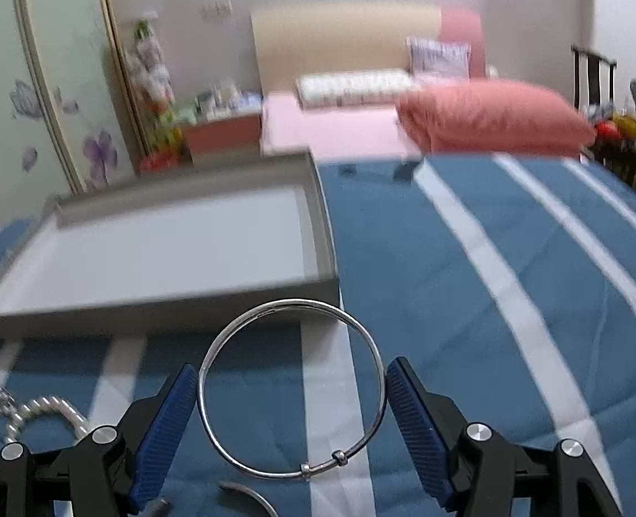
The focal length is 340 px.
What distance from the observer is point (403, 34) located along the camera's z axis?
5.724ft

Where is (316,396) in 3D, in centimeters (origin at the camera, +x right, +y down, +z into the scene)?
(0.0, 7.1, 16.8)

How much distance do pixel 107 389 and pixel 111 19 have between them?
92.14 inches

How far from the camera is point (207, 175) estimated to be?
0.35 meters

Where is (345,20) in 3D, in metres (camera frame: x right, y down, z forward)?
(0.190, -1.408, 1.694)

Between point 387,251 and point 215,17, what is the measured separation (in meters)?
2.11

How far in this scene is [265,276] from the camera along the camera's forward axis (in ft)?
0.80

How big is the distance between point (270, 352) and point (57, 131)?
160.3cm

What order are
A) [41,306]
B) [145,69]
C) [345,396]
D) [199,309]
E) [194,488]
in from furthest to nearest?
[145,69], [41,306], [199,309], [345,396], [194,488]

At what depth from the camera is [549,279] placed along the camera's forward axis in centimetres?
21.9

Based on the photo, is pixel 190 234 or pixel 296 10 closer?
pixel 190 234

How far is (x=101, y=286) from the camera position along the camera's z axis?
249mm

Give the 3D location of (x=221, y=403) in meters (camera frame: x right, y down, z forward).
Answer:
(-0.051, 0.076, 0.166)

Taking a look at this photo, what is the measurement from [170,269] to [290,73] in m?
1.96

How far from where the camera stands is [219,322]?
0.20m

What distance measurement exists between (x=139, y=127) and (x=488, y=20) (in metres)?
2.45

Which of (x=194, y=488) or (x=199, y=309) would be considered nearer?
(x=194, y=488)

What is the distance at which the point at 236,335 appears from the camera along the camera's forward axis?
0.20m

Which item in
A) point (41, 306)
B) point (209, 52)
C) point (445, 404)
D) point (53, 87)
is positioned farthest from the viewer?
point (209, 52)

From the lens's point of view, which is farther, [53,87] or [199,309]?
[53,87]

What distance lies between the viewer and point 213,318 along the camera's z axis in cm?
19.7

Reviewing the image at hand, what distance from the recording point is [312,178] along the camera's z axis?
324mm

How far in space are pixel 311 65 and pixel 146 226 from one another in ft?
6.23
